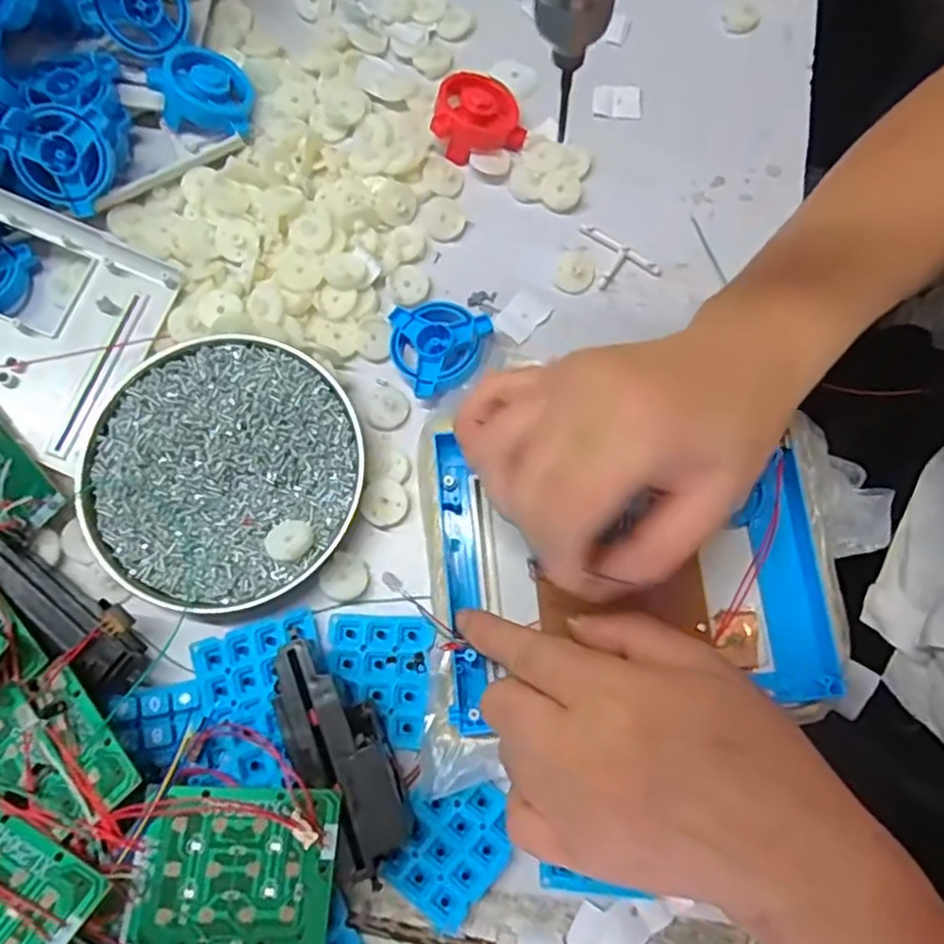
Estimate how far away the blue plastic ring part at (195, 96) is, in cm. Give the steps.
Opposite edges: (148, 86), (254, 87)
Actual size ≈ 6.0 cm
Apparent size = sqrt((254 - 148)^2 + (87 - 86)^2) = 106 px
Focal length ≈ 680 px
Distance from the camera = focal length * actual size / apparent size = 680 * 6.0 / 106 = 38.5 cm
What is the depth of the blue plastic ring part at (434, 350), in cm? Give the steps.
Opposite edges: (390, 333), (493, 333)
Actual size ≈ 5.5 cm
Apparent size = 493 - 390 = 103 px
Distance from the camera = focal length * actual size / apparent size = 680 * 5.5 / 103 = 36.3 cm
